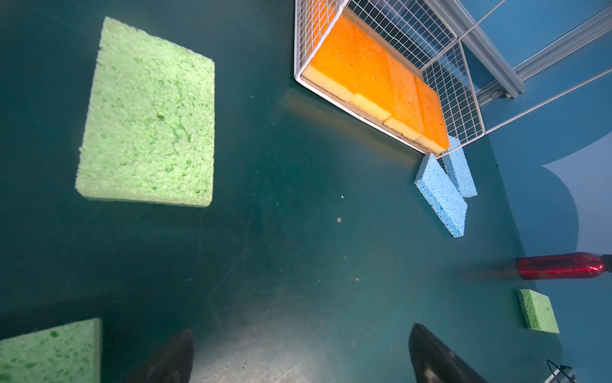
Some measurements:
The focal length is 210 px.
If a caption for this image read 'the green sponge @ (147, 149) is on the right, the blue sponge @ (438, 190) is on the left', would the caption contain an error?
yes

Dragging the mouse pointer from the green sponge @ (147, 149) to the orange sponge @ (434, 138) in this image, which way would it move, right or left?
right

